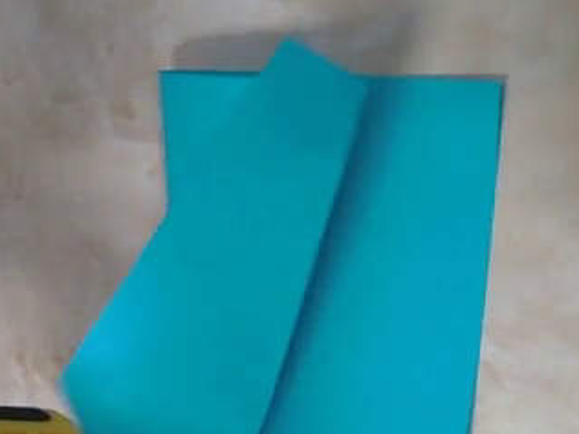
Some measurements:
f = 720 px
### How far does the camera sit from pixel x=563, y=200 in inches? A rough figure will do.
Roughly 5 inches.

### Out of pixel x=4, y=185 and pixel x=473, y=310, which one is the farther away?
Pixel x=4, y=185 lies farther out.

### From the camera, how far is pixel x=50, y=270 in inches? A rough figure will do.
Looks like 11 inches.

